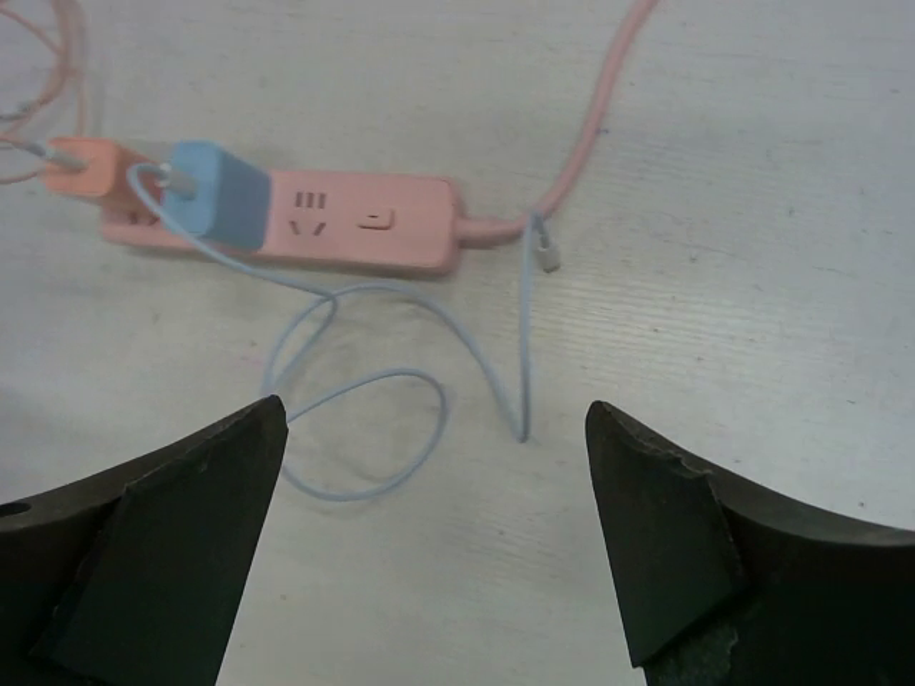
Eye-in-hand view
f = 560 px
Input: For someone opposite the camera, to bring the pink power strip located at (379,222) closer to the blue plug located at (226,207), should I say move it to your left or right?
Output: right
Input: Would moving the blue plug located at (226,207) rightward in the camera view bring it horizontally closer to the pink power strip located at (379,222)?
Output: yes
